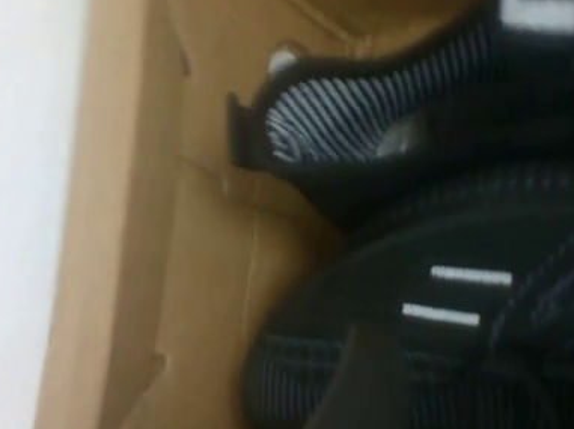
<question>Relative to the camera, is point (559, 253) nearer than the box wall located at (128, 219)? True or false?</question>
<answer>true</answer>
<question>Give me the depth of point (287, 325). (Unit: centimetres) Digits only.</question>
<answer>27.0</answer>
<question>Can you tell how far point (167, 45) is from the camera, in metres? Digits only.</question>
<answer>0.290</answer>
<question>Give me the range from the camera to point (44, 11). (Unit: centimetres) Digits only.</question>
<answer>56.3</answer>
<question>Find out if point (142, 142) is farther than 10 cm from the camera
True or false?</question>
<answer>true</answer>
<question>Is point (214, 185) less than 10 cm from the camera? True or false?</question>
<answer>false</answer>
